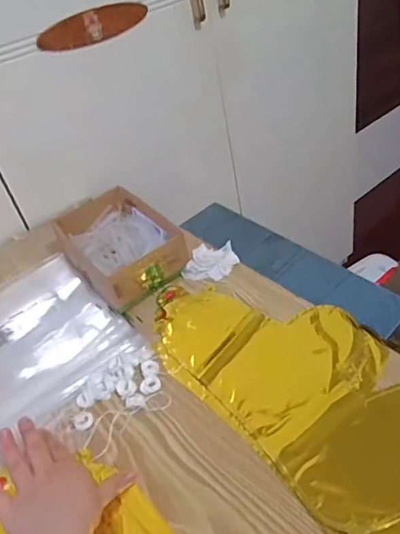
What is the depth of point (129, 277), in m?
0.704
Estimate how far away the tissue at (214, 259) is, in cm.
72.7
